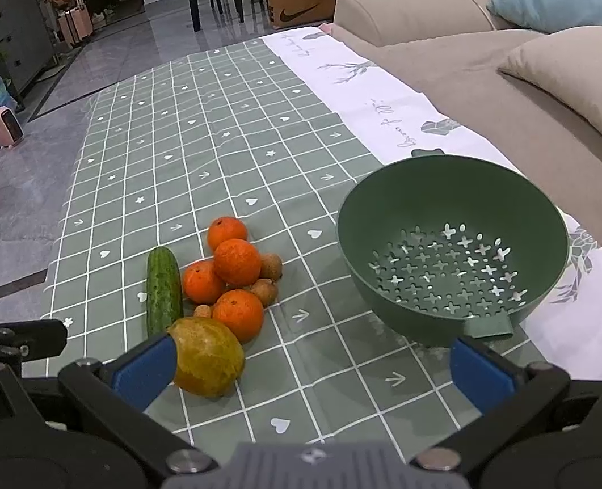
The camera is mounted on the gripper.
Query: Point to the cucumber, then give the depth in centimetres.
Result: (164,291), 38.3 cm
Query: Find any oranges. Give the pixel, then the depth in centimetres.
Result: (238,260), 37.2 cm
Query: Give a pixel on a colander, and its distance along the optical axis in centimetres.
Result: (451,247), 40.9 cm
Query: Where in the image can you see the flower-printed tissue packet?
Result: This photo doesn't show any flower-printed tissue packet.
